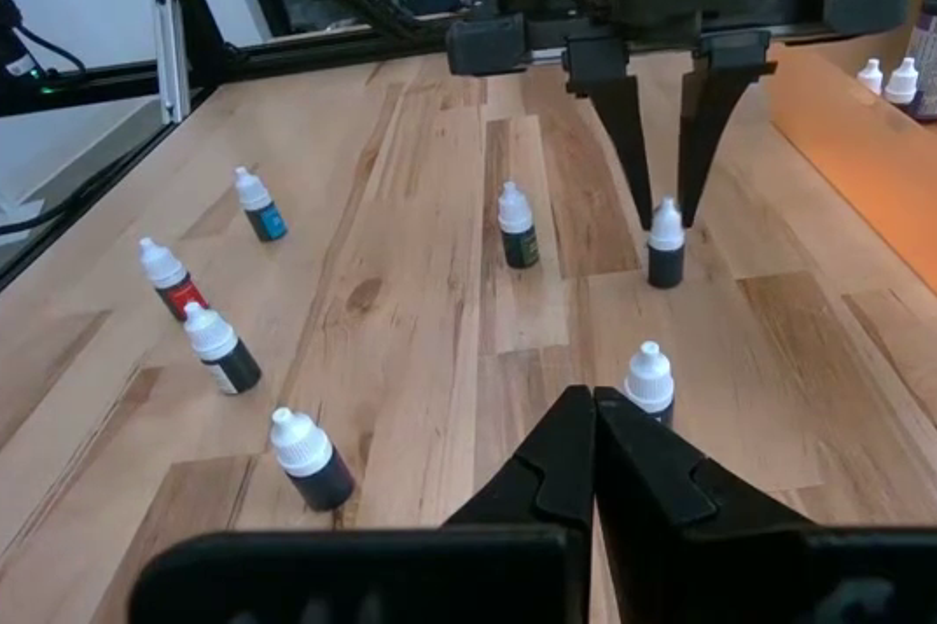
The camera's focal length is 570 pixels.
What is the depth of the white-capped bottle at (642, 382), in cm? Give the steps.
Actual span ≈ 1.7 cm
Edges: (624, 382), (673, 382)
Apparent span = 673 - 624 = 49 px
Distance from the camera = focal length × actual span / apparent span = 570 × 1.7 / 49 = 19.8 cm
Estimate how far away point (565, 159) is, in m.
0.411
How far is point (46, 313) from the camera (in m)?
0.342
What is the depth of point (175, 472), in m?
0.239
